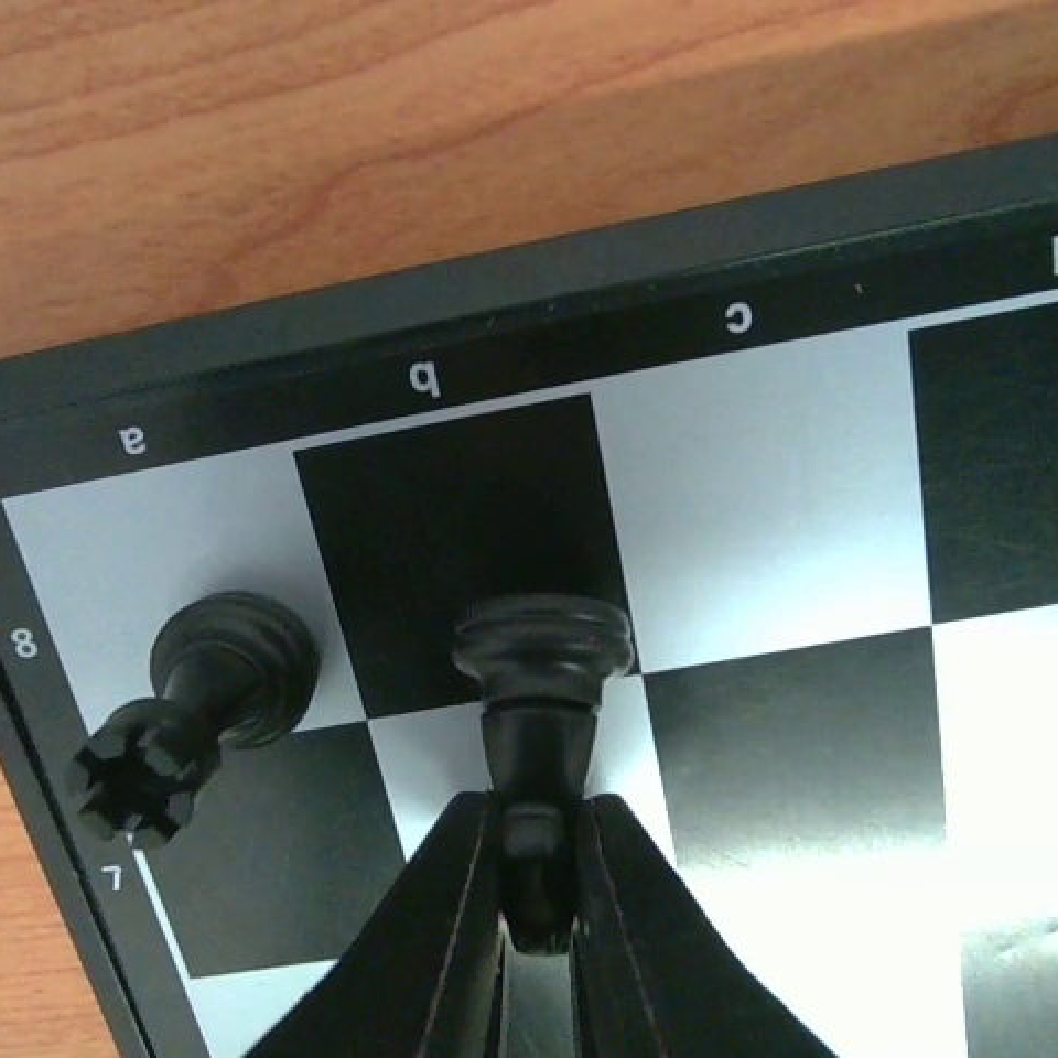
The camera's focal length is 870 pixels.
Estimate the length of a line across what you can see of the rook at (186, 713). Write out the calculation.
True size ≈ 2.8 cm
Edges: (80, 810), (296, 615)
Size in the image = √((296 - 80)² + (810 - 615)²) = 291 px
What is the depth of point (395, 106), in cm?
9.5
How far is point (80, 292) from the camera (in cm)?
10.2
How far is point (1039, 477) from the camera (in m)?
0.087
